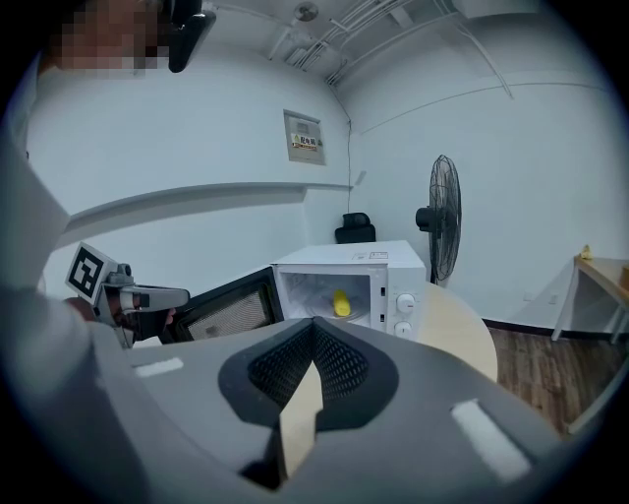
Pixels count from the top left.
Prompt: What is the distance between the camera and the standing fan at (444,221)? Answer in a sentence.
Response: Seen from the camera, the standing fan at (444,221) lies at a depth of 75.4 centimetres.

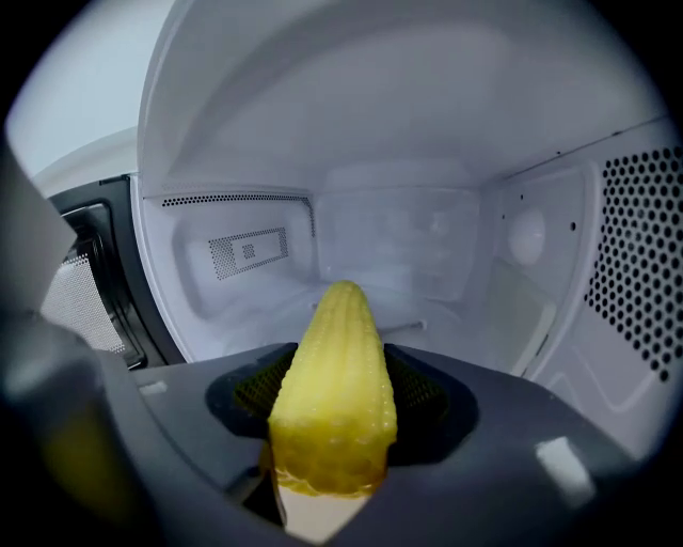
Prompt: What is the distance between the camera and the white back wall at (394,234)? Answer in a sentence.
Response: Seen from the camera, the white back wall at (394,234) lies at a depth of 25.9 centimetres.

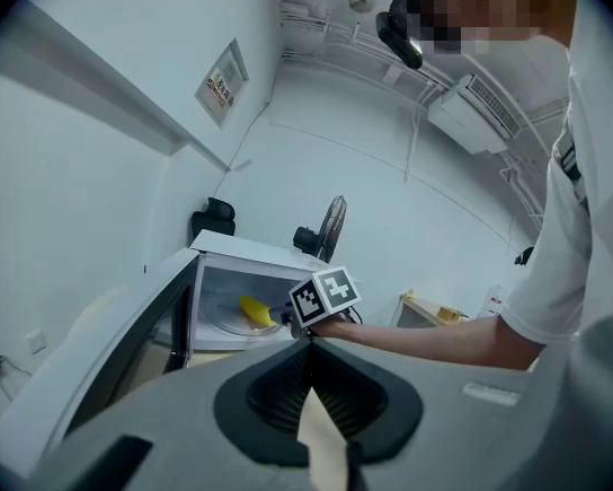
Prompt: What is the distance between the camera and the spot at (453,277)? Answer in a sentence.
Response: Seen from the camera, the spot at (453,277) lies at a depth of 187.0 centimetres.

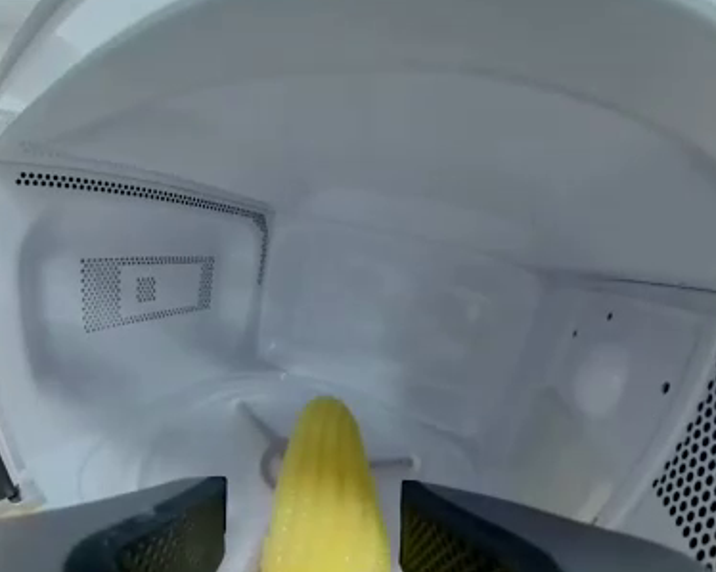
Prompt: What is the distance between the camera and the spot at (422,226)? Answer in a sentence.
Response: Seen from the camera, the spot at (422,226) lies at a depth of 25.4 centimetres.

